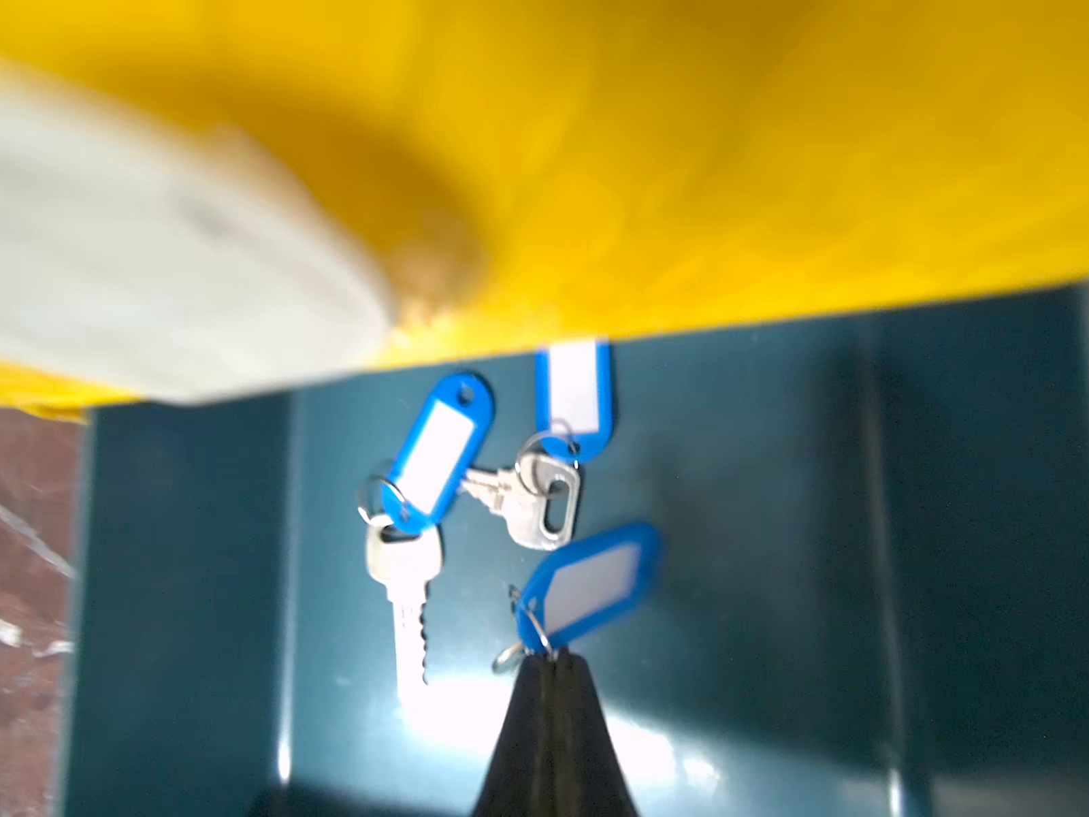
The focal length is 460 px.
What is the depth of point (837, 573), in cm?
11.5
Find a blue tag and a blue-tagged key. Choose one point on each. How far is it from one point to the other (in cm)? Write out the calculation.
Blue tag: at (589, 583), depth ≈ 11.9 cm
Blue-tagged key: at (449, 432), depth ≈ 14.7 cm
Gap in the image plane ≈ 5.5 cm
Depth gap = 14.7 - 11.9 = 2.8 cm
Distance = sqrt(gap in the image plane^2 + depth gap^2) = sqrt(5.5^2 + 2.8^2) = 6.2 cm
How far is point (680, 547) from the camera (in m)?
0.128
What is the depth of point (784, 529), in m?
0.120
